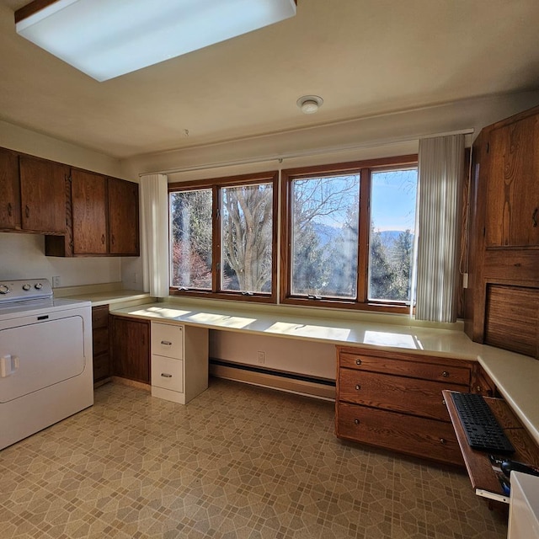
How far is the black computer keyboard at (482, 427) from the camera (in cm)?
118.6
